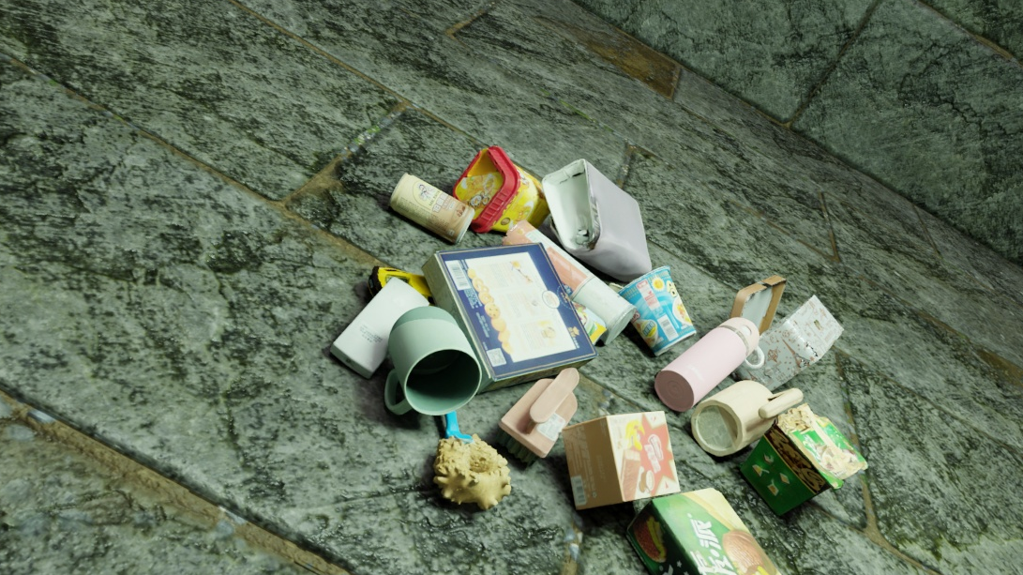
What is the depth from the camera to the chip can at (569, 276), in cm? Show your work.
Edges: (516, 222), (622, 329)
Physical span parallel to the image plane ≈ 22.2 cm
Span in pixels = √((622 − 516)² + (329 − 222)²) = 151 px
Focal length ≈ 860 px
Distance from the camera = focal length × physical span / span in pixels = 860 × 22.2 / 151 = 126.4 cm
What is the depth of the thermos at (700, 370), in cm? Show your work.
Edges: (660, 400), (755, 324)
Physical span parallel to the image plane ≈ 17.6 cm
Span in pixels = √((755 − 660)² + (400 − 324)²) = 122 px
Distance from the camera = focal length × physical span / span in pixels = 860 × 17.6 / 122 = 124.1 cm
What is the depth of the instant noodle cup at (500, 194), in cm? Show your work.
Edges: (468, 165), (539, 225)
Physical span parallel to the image plane ≈ 14.6 cm
Span in pixels = √((539 − 468)² + (225 − 165)²) = 93 px
Distance from the camera = focal length × physical span / span in pixels = 860 × 14.6 / 93 = 135.0 cm
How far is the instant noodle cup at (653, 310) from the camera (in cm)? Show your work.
Edges: (641, 275), (672, 346)
Physical span parallel to the image plane ≈ 11.6 cm
Span in pixels = √((672 − 641)² + (346 − 275)²) = 77 px
Distance from the camera = focal length × physical span / span in pixels = 860 × 11.6 / 77 = 129.6 cm
